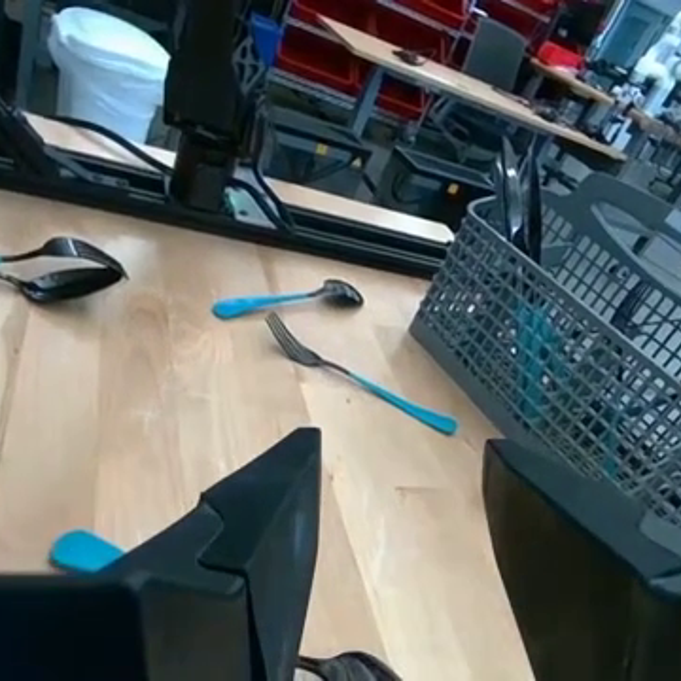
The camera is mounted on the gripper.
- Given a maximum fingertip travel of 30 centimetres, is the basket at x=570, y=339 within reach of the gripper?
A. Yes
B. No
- B.
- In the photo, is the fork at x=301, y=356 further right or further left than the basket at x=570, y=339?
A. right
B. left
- B.
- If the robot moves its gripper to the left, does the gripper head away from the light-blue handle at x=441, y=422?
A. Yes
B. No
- A.
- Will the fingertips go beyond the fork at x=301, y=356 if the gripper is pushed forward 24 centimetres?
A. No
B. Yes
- A.
